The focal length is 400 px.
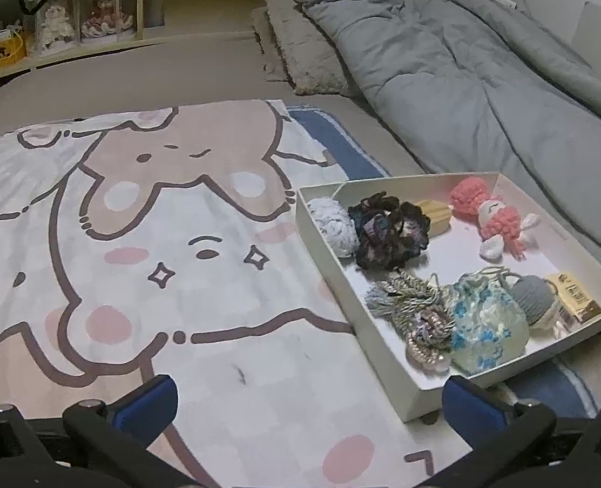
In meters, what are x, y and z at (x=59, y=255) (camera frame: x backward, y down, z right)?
(-0.384, 0.007, -0.262)

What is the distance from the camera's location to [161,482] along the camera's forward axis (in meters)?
0.06

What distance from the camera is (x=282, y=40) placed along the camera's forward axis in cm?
88.7

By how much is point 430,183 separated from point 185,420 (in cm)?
40.0

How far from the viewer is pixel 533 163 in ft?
1.63

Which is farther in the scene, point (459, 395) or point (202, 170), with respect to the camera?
point (202, 170)

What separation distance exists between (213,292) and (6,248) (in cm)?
26.5

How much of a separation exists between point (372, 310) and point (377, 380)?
0.236 feet

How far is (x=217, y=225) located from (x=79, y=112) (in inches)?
19.17

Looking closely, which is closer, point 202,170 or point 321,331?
point 321,331

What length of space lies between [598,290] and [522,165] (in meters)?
0.22

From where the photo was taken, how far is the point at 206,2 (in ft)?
3.95

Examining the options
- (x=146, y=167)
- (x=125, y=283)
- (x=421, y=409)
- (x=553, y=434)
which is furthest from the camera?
(x=146, y=167)

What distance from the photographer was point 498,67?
2.206 feet

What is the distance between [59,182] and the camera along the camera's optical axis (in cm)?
49.1

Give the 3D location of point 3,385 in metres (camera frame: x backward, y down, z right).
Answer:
(-0.257, 0.110, -0.252)

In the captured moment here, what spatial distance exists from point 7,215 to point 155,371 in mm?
327

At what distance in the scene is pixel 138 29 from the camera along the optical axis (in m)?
1.00

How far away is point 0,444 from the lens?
0.220 ft

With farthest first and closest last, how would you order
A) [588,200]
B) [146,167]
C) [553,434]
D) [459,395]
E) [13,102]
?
[13,102] > [146,167] > [588,200] > [459,395] > [553,434]

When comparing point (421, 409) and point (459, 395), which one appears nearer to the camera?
point (459, 395)

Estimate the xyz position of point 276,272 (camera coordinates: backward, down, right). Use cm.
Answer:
(-40.0, 2.8, -2.4)

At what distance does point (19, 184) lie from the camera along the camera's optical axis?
1.566 feet
